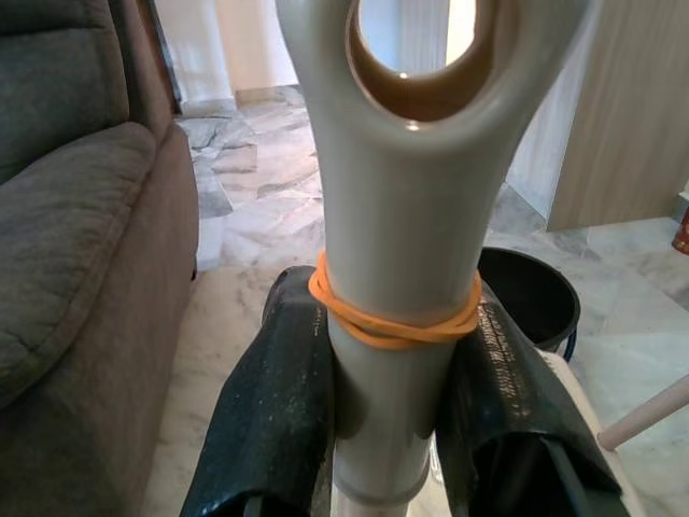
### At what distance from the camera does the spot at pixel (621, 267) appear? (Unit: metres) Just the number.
1.29

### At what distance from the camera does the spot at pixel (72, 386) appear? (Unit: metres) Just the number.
0.52

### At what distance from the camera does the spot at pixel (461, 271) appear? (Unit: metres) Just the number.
0.06

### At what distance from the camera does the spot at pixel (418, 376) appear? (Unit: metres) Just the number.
0.07

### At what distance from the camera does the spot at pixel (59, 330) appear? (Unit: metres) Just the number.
0.50

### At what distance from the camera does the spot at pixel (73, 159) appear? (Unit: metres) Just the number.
0.82

